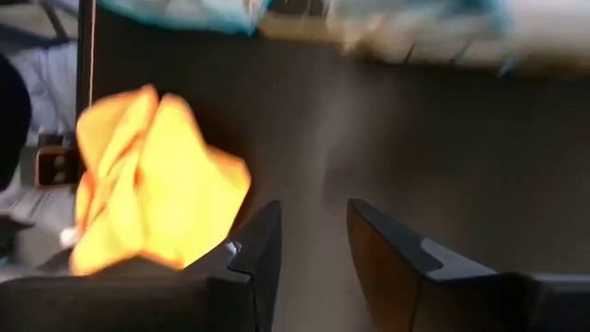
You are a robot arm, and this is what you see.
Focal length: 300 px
how far the orange towel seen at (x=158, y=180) from gripper fingers
Measure in cm. Format: JSON
Answer: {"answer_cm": 20.3}
